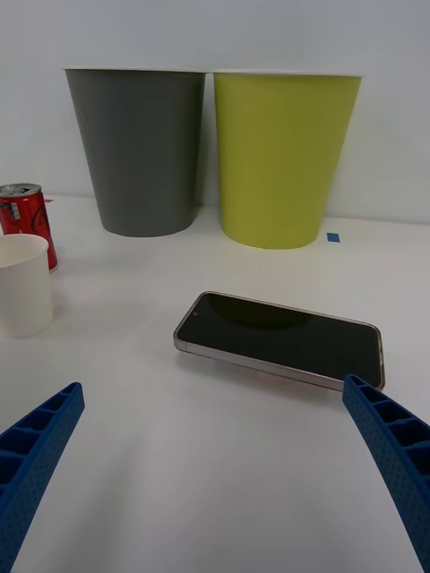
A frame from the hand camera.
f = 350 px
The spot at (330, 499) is 0mm above the table.
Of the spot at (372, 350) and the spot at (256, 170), the spot at (372, 350) is lower.
